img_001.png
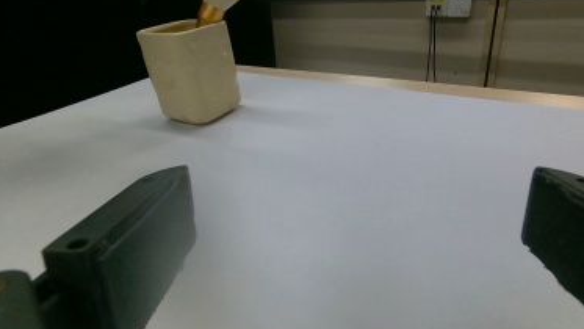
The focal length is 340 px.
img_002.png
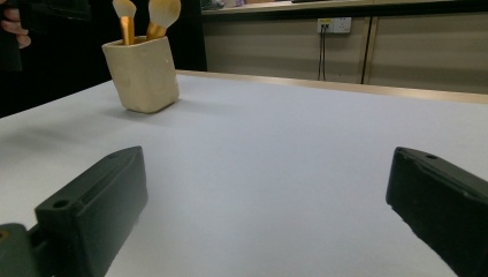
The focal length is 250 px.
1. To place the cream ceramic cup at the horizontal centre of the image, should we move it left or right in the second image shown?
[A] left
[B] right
[B] right
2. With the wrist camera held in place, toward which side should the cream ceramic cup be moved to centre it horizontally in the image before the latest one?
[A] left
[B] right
[B] right
